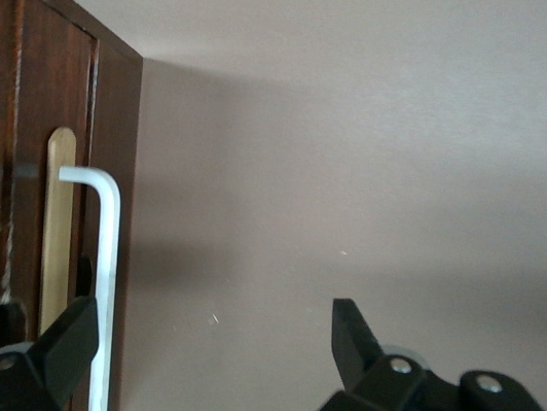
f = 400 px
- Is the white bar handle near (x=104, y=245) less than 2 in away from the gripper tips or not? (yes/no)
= No.
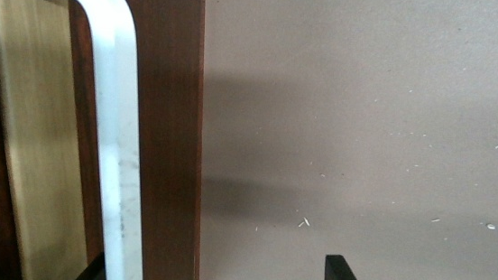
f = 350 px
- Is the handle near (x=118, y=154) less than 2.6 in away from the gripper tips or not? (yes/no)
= No.
